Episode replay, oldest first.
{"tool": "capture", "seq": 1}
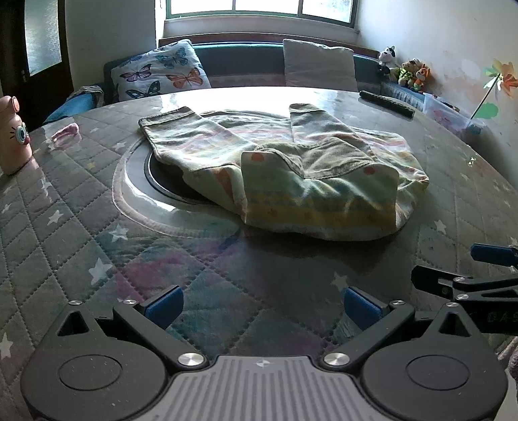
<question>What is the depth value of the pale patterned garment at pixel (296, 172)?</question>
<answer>Roughly 22 cm.</answer>
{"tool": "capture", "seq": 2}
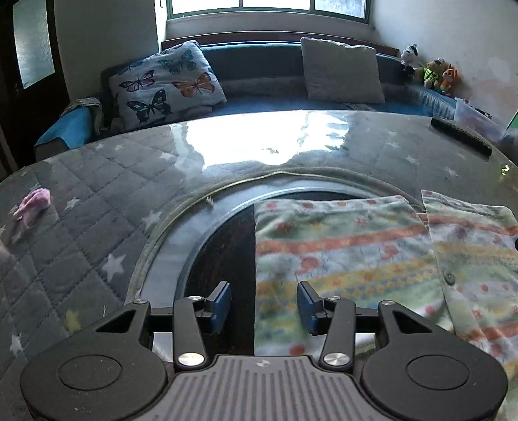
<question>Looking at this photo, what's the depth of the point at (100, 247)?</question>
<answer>19 cm, roughly.</answer>
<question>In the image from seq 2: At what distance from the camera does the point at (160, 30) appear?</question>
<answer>About 138 cm.</answer>
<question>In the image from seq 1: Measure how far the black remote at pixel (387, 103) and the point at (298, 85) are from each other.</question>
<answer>Best guess: 129 cm.</answer>
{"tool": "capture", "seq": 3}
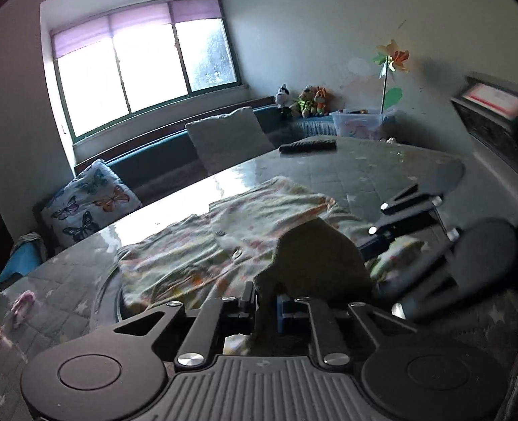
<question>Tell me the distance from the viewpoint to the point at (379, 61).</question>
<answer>It's about 124 cm away.</answer>
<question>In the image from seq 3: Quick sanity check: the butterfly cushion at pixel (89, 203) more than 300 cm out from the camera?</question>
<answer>no</answer>
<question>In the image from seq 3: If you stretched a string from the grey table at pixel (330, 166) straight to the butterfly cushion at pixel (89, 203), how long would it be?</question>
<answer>The distance is about 144 cm.</answer>
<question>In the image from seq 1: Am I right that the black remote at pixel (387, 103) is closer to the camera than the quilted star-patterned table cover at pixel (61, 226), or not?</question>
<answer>no</answer>
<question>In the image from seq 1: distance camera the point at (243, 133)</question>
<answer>It's 37 cm away.</answer>
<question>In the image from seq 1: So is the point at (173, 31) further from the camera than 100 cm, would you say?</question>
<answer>yes</answer>
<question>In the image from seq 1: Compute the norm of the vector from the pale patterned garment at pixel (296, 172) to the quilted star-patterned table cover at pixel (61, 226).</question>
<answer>They're about 25 cm apart.</answer>
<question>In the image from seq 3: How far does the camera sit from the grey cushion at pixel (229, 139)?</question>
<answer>About 187 cm.</answer>
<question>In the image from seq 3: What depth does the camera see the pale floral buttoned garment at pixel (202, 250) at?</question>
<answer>32 cm or so.</answer>
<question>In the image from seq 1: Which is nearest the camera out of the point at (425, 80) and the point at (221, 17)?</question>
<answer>It's the point at (425, 80).</answer>
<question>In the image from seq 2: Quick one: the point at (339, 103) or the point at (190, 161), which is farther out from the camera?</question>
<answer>Probably the point at (339, 103).</answer>
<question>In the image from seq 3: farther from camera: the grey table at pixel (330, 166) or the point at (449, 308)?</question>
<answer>The grey table at pixel (330, 166), by depth.</answer>
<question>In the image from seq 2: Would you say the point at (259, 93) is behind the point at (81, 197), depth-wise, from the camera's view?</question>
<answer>yes</answer>
